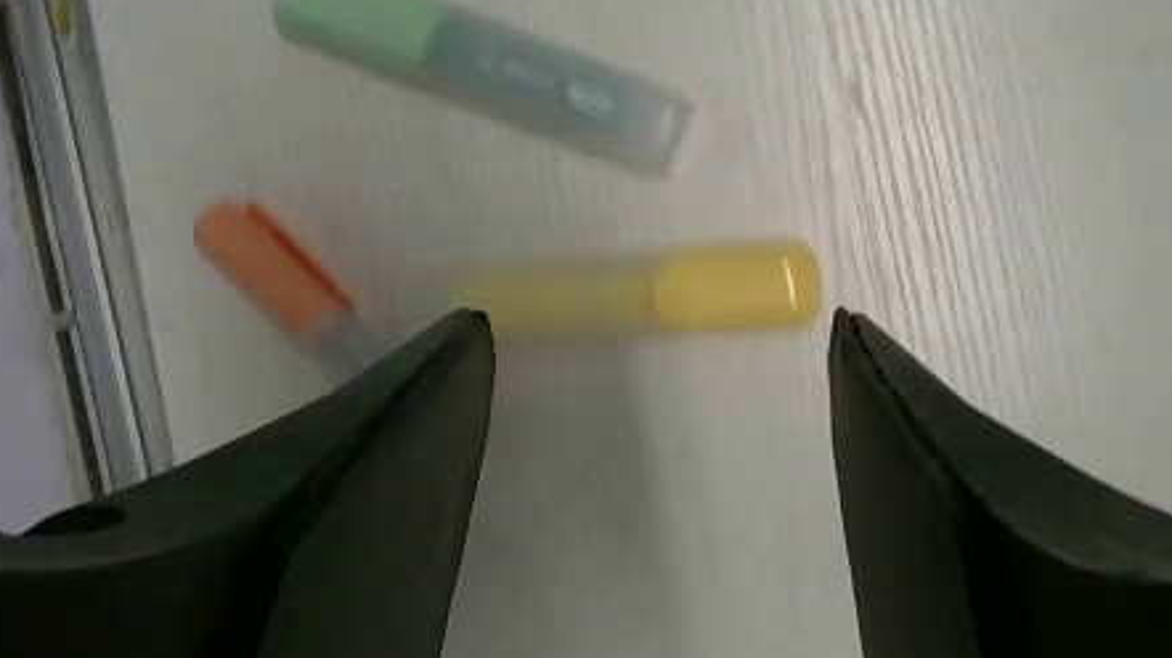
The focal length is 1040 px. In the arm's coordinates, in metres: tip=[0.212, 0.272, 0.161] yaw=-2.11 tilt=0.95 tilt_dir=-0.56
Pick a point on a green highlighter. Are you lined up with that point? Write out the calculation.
Green highlighter: at (346, 11)
Spot straight below the gripper: (665, 313)
Offset right in the image ~ -0.087 m
Offset up in the image ~ 0.080 m
Image right, in the arm's axes = (cos(yaw), sin(yaw)) = (cos(-2.11), sin(-2.11)) = (-0.513, -0.858)
Image up, in the arm's axes = (-sin(yaw), cos(yaw)) = (0.858, -0.513)
Move = offset right * image right + offset up * image up = -0.087 * (-0.513, -0.858) + 0.080 * (0.858, -0.513) = (0.113, 0.034) m
Goal = tip + move = (0.212, 0.272) + (0.113, 0.034) = (0.325, 0.306) m
Distance to move = sqrt(0.113**2 + 0.034**2) = 0.118 m
Lined up (within 0.02 m)? 0.118 >= 0.02, so no
